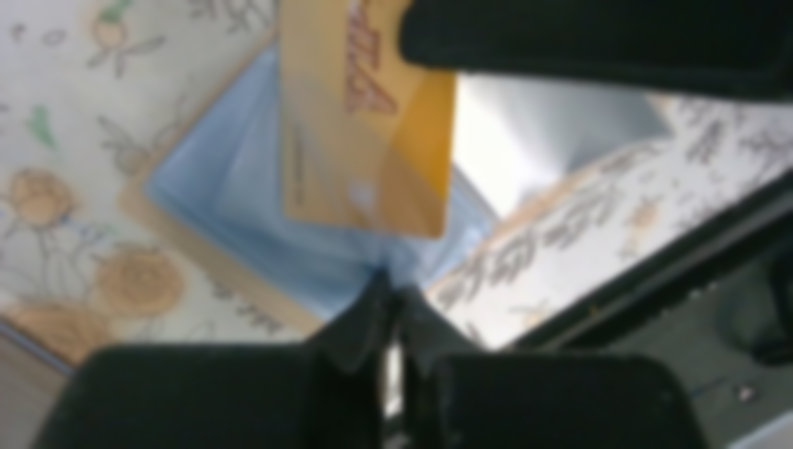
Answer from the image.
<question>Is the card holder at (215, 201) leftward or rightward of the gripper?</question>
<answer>left</answer>
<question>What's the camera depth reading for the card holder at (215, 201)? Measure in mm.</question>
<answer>135 millimetres</answer>
